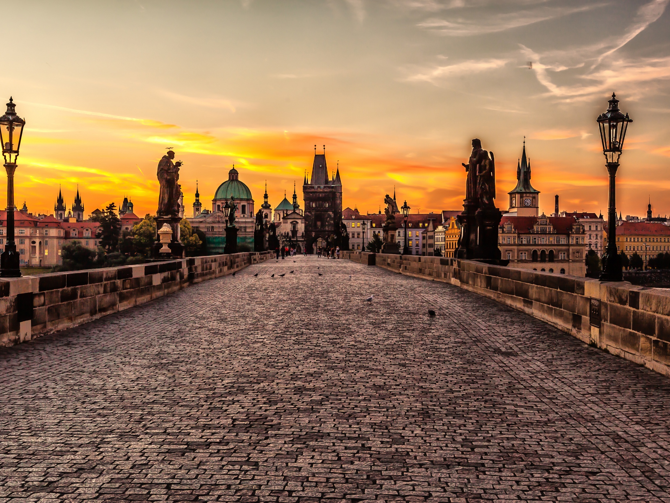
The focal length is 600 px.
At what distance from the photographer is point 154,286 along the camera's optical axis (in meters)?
15.4

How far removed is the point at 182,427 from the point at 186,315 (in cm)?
739

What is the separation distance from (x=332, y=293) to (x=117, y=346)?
889 centimetres

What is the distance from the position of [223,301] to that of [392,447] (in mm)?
10903

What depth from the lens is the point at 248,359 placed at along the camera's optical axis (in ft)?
24.2

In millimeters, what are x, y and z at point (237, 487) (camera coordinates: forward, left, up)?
(3629, 591, -1422)

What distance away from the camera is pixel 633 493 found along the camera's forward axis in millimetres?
3659

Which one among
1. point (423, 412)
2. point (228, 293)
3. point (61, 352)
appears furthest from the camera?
point (228, 293)

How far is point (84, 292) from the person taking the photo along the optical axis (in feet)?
35.0

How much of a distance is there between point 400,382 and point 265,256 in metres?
45.3

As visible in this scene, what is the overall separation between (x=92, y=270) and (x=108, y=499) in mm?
8486

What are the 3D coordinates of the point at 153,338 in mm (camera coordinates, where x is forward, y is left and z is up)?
(9054, 2739, -1321)

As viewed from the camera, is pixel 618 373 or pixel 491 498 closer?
pixel 491 498

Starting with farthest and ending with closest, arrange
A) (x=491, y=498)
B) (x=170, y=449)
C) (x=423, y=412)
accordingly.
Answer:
1. (x=423, y=412)
2. (x=170, y=449)
3. (x=491, y=498)

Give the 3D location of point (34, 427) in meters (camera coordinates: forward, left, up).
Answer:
(4.71, 2.37, -1.39)

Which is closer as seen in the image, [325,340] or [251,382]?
[251,382]

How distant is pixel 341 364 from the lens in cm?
711

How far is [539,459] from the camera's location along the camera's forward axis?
417 cm

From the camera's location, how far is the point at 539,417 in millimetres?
5132

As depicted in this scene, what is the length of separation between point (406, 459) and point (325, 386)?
79.4 inches

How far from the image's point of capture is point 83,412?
512 cm

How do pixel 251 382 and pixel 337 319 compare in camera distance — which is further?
pixel 337 319

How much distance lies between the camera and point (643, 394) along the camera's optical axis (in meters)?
5.91
